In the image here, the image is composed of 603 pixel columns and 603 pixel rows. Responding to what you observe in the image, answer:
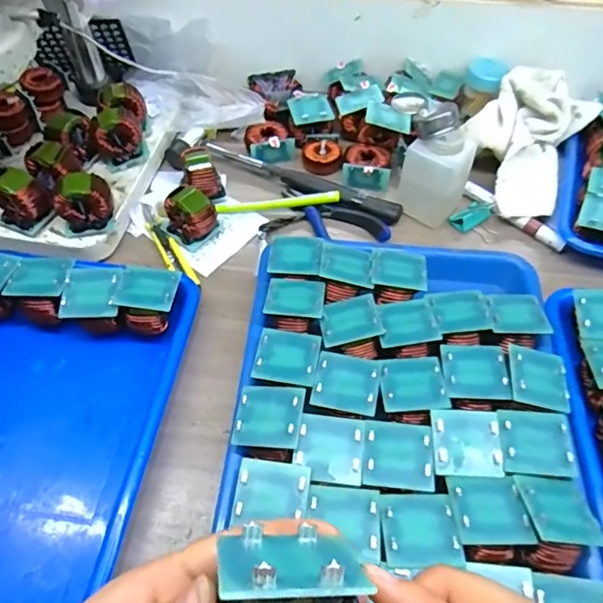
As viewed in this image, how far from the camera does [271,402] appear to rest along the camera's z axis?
0.368m

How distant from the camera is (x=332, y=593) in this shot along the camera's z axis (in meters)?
0.145

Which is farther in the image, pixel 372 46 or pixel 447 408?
pixel 372 46

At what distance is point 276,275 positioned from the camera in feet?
1.460

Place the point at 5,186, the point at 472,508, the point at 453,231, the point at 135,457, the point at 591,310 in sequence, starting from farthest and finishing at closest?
the point at 453,231, the point at 5,186, the point at 591,310, the point at 135,457, the point at 472,508

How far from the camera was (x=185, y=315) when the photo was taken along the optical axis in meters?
0.436

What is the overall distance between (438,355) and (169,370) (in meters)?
0.210

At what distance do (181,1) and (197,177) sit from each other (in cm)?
23.7

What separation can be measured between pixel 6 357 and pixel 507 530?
413mm

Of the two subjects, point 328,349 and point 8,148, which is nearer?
point 328,349

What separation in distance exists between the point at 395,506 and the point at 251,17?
0.558m

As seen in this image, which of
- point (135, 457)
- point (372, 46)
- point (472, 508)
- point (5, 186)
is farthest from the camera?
point (372, 46)

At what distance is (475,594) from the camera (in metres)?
0.162

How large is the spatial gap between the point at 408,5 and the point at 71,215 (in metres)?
0.426

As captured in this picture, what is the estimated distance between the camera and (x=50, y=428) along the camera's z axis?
1.341ft

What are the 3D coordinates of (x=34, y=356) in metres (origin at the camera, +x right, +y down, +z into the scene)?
(-0.230, 0.047, 0.444)

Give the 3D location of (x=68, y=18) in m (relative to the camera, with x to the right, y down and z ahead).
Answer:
(-0.233, -0.283, 0.515)

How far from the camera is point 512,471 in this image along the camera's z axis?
13.53 inches

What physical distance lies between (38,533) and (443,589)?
308 millimetres

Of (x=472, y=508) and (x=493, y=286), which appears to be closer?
(x=472, y=508)

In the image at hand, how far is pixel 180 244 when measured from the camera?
0.518m

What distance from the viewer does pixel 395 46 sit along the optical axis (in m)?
0.608

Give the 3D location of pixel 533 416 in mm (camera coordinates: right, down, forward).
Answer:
(163, 81, 362)
